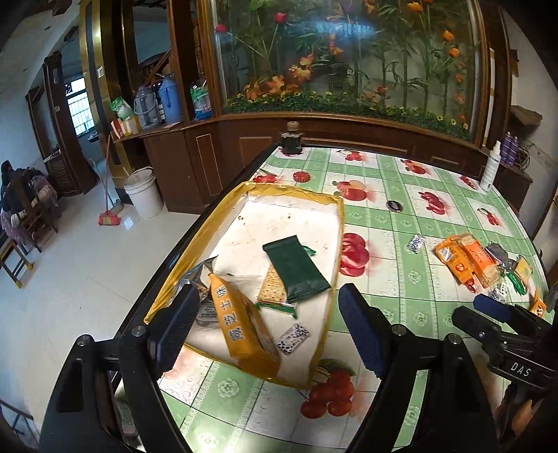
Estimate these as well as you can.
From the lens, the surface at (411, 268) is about 26 cm away.
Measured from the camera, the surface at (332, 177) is 47 cm away.
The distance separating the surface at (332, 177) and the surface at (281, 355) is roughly 40 cm.
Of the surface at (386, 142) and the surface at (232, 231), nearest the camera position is the surface at (232, 231).
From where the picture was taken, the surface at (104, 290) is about 113 cm away.
